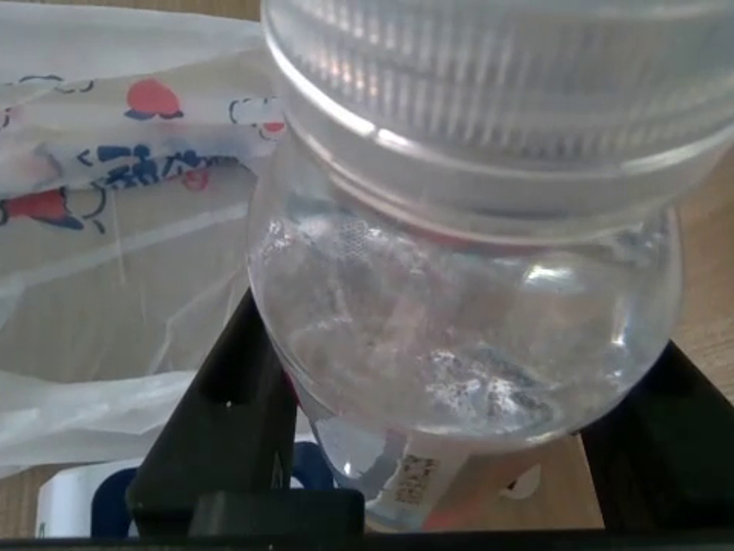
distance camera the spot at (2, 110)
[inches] Depth: 9.4 inches.
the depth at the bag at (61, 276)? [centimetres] The camera is 26.3 centimetres from the bag at (61, 276).
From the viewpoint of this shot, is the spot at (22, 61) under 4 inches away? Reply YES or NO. NO.
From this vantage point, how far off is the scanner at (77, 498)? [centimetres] Roughly 17.6 centimetres.
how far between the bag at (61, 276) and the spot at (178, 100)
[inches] That's roughly 4.6 inches.
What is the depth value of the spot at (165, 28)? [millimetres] The camera is 257 millimetres from the spot at (165, 28).
